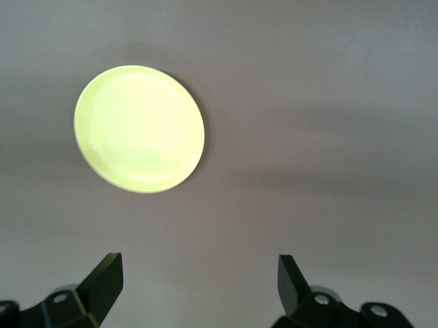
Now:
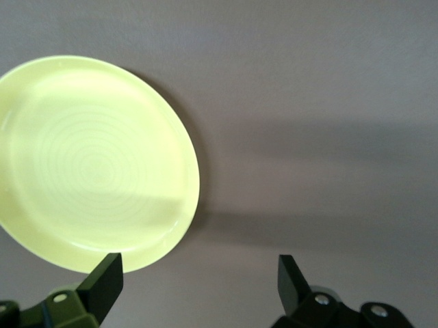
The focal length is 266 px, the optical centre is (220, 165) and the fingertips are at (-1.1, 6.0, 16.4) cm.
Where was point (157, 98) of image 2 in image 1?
[182, 89]
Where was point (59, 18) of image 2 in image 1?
[126, 42]
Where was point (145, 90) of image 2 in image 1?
[175, 85]
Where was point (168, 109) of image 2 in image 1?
[188, 97]
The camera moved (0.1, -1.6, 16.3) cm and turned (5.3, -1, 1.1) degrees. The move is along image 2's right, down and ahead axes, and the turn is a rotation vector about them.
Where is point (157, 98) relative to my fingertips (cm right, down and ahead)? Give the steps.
In image 1: (182, 89)
Lens distortion: small
With the camera's turn undone = (182, 89) rotated by (-5.3, 1, -1.1) degrees = (186, 116)
Parallax in x = 186 - 157 = 29 px
Pixels from centre = 186 - 220 = -34 px
Depth = (focal length · move right - pixels from centre · move ahead) / parallax = (266 · 0.1 - (-34) · 16.3) / 29 = (26.6 - (-554.2)) / 29 = 580.8 / 29 = 20.0 cm
Right of the camera = (x - centre x) · depth / focal length = (157 - 220) · 20.0 / 266 = -4.7 cm
Down from the camera = (y - centre y) · depth / focal length = (98 - 165) · 20.0 / 266 = -5.0 cm
Offset = (right, down, depth) - fingertips = (-4.7, -5.0, 20.0) - (-1.1, 6.0, 16.4) = (-3.6, -11.0, 3.6) cm
Is that point where the fingertips would close? no
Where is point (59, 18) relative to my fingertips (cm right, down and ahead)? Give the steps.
In image 1: (126, 42)
Lens distortion: small
With the camera's turn undone = (126, 42) rotated by (-5.3, 1, -1.1) degrees = (133, 73)
Parallax in x = 133 - 59 = 74 px
Pixels from centre = 133 - 220 = -87 px
Depth = (focal length · move right - pixels from centre · move ahead) / parallax = (266 · 0.1 - (-87) · 16.3) / 74 = (26.6 - (-1418.1)) / 74 = 1444.7 / 74 = 19.5 cm
Right of the camera ≈ -12.0 cm
Down from the camera ≈ -10.9 cm
Offset = (right, down, depth) - fingertips = (-12.0, -10.9, 19.5) - (-1.1, 6.0, 16.4) = (-10.9, -16.9, 3.1) cm
Is that point where the fingertips would close? no
